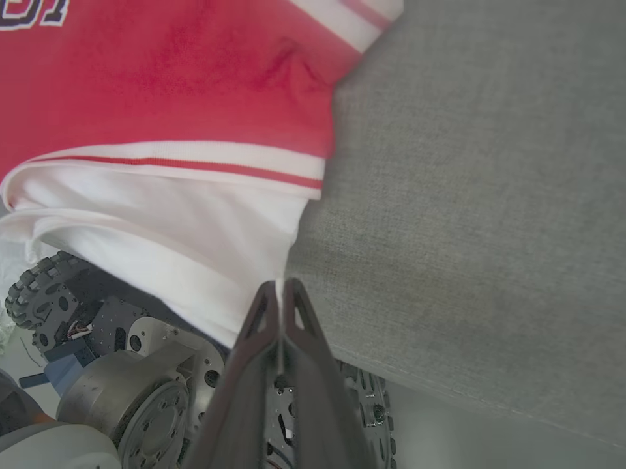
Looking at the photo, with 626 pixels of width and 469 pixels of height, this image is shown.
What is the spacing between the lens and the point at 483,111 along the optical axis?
0.343ft

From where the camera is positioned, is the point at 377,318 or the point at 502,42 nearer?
the point at 502,42

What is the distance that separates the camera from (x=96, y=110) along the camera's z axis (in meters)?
0.138

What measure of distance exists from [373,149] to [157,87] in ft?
0.313

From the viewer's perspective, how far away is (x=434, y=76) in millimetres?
106

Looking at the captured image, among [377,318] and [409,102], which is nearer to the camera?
[409,102]

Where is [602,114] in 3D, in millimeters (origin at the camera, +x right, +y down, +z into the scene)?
(83, -35, 99)

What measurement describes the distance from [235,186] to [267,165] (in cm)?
1.5

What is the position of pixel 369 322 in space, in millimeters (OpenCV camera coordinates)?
(22, 36, 133)

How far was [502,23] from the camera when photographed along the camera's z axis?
9.9 centimetres

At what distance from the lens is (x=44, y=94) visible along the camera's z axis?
5.70 inches

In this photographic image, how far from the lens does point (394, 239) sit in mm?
120

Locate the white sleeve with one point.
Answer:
(173, 221)

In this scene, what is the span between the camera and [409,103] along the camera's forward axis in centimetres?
10.9

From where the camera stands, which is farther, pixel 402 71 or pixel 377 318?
pixel 377 318

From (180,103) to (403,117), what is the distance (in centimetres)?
8.9

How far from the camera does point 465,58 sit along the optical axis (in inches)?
4.04
